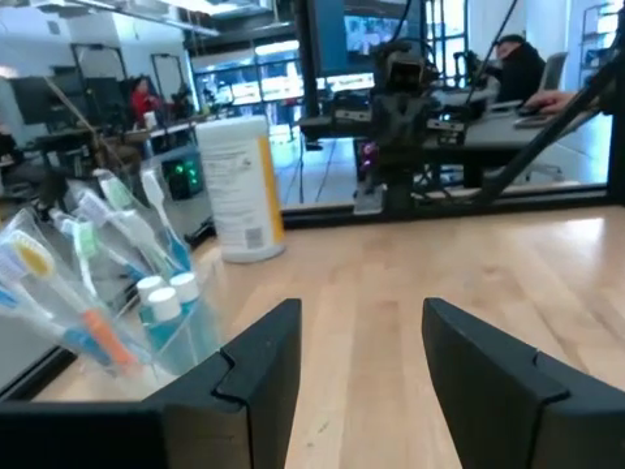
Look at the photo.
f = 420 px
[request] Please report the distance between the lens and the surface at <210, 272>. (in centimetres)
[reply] 63.9 cm
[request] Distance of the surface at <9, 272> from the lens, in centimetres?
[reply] 26.0 cm
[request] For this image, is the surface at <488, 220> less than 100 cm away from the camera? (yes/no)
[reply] yes
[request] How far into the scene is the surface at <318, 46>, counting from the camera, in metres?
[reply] 1.167 m
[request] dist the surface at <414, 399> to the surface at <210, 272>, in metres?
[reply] 0.394 m
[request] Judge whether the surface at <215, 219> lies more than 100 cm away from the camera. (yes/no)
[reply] no
